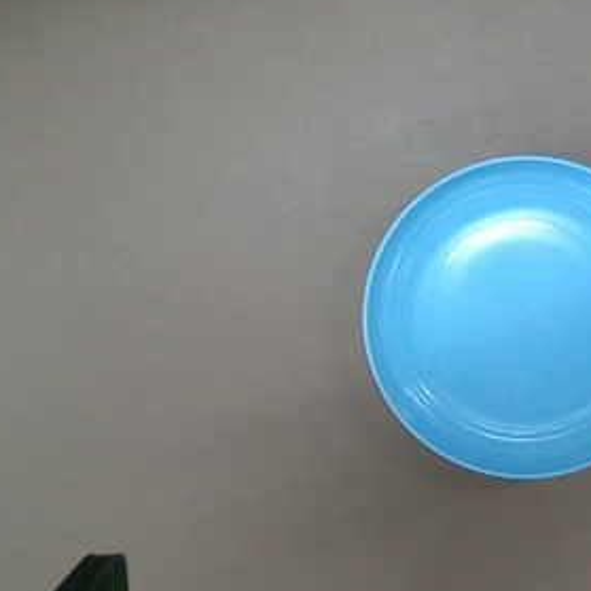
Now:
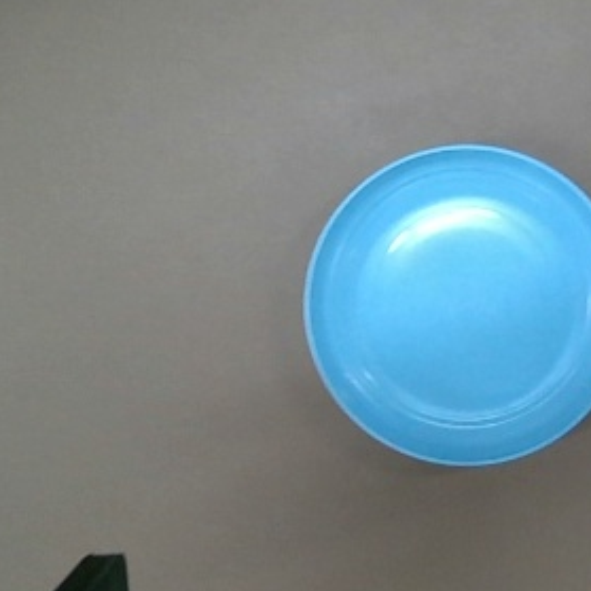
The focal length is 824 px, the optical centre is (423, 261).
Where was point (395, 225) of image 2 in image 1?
[450, 238]
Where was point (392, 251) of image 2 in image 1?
[448, 263]
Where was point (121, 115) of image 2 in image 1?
[175, 134]
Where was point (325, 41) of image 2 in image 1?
[376, 56]
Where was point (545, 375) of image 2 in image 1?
out of view
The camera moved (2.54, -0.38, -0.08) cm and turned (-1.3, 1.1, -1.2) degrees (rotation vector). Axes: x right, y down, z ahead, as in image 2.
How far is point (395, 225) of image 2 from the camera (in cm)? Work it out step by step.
Same point in image 1: (450, 238)
Lens distortion: small
With the camera's turn undone = (450, 238) rotated by (1.3, -1.1, 1.2) degrees = (435, 220)
Parallax in x = 435 - 395 = 40 px
Pixels from centre = 435 - 423 = 12 px
Depth = (focal length × move right - pixels from centre × move ahead) / parallax = (824 × 2.54 - 12 × (-0.08)) / 40 = (2092.96 - (-0.96)) / 40 = 2093.92 / 40 = 52.3 cm
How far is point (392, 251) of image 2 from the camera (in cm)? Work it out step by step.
Same point in image 1: (448, 263)
Lens distortion: small
With the camera's turn undone = (448, 263) rotated by (1.3, -1.1, 1.2) degrees = (432, 245)
Parallax in x = 432 - 392 = 40 px
Pixels from centre = 432 - 423 = 9 px
Depth = (focal length × move right - pixels from centre × move ahead) / parallax = (824 × 2.54 - 9 × (-0.08)) / 40 = (2092.96 - (-0.72)) / 40 = 2093.68 / 40 = 52.3 cm
